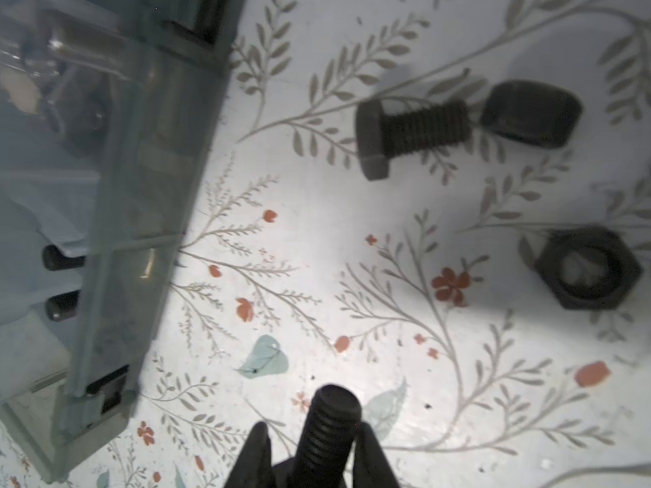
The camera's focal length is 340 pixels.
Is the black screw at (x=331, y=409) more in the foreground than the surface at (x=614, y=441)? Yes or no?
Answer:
Yes
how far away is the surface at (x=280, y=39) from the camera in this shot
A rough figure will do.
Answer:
0.14 m, roughly.
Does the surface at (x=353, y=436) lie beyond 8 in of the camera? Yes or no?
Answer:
No
